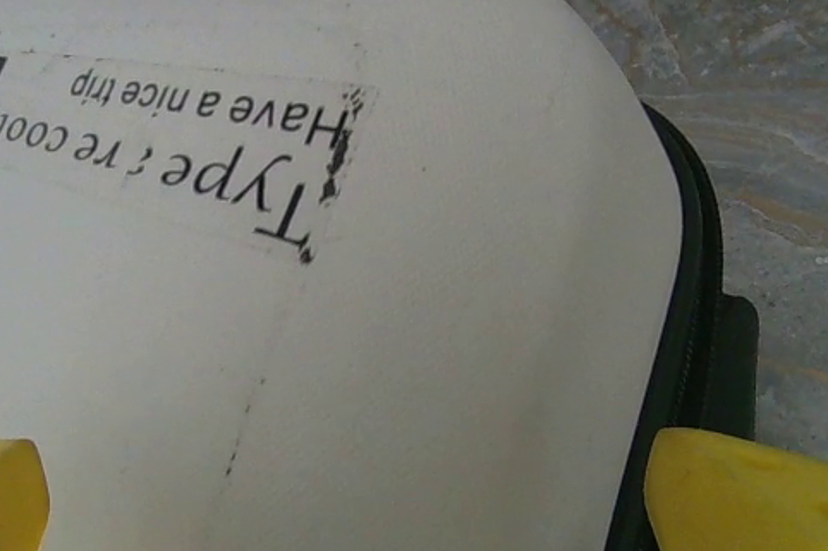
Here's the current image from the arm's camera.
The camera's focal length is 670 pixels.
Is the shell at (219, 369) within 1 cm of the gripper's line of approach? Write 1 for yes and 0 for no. 0
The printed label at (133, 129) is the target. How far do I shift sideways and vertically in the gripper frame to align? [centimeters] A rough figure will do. Left: 4 cm and up: 3 cm.
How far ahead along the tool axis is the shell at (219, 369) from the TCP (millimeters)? 17 mm.
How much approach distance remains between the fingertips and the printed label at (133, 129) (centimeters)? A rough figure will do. 7 cm.
